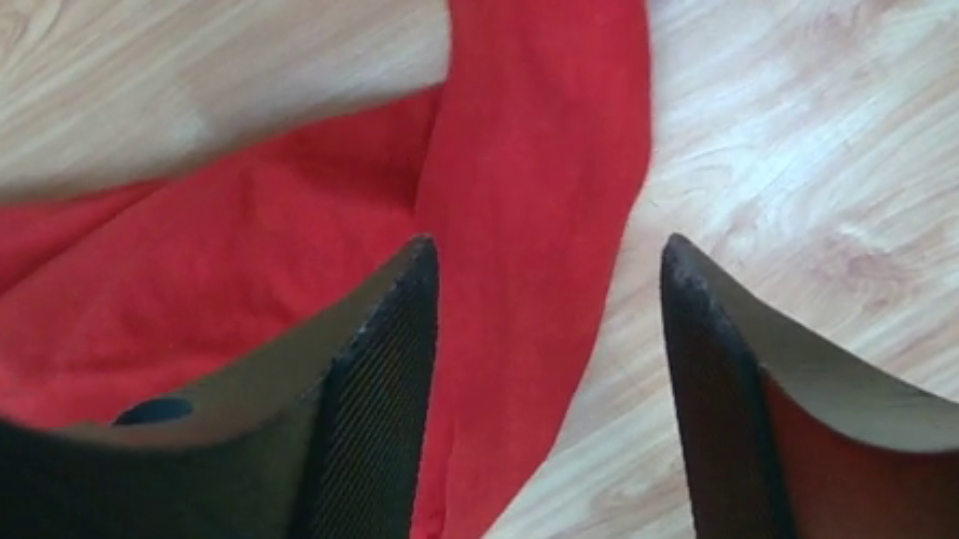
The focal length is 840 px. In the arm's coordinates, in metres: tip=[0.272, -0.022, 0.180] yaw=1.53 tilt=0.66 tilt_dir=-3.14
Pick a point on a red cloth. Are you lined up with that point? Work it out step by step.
Red cloth: pixel (54, 313)
Going straight down, the gripper lands at: (568, 120)
Gap right in the image ≈ -0.179 m
Gap up in the image ≈ -0.064 m
Image right, in the arm's axes = (cos(yaw), sin(yaw)) = (cos(1.53), sin(1.53)) = (0.041, 0.999)
Image up, in the arm's axes = (-sin(yaw), cos(yaw)) = (-0.999, 0.041)
Move = gap right · image right + gap up · image up = -0.179 · (0.041, 0.999) + (-0.064) · (-0.999, 0.041) = (0.057, -0.181) m
Goal = tip + move = (0.272, -0.022) + (0.057, -0.181) = (0.329, -0.203) m
Length of the move = √(0.057² + (-0.181)²) = 0.190 m
Lined up (within 0.02 m)? 0.190 ≥ 0.02, so no
